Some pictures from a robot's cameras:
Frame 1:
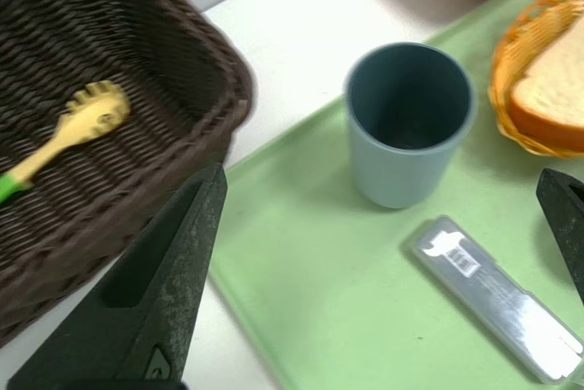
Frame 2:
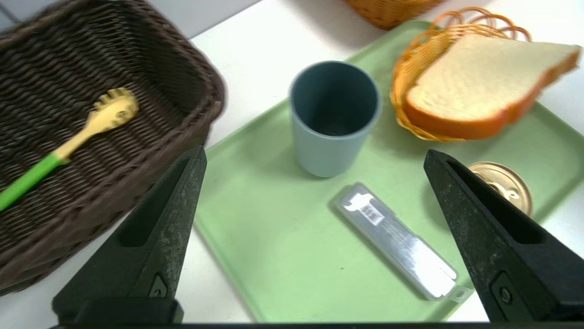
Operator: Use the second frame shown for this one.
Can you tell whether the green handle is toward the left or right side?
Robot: left
